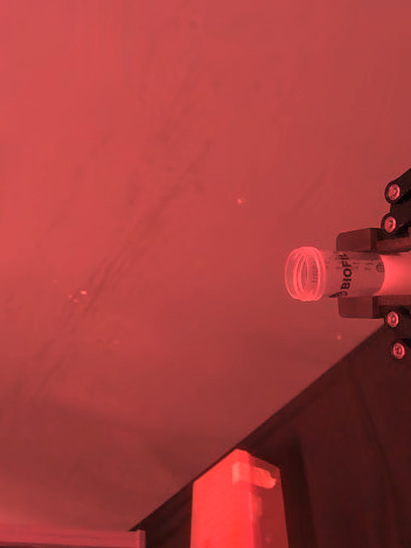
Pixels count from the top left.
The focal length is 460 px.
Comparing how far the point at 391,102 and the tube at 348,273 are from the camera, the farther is the point at 391,102.
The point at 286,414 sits 497 mm from the camera.
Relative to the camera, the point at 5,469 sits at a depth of 1164 mm.
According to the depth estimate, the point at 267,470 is 451 mm from the camera.
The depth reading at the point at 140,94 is 652 mm.
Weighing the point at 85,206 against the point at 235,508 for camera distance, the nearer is the point at 235,508.
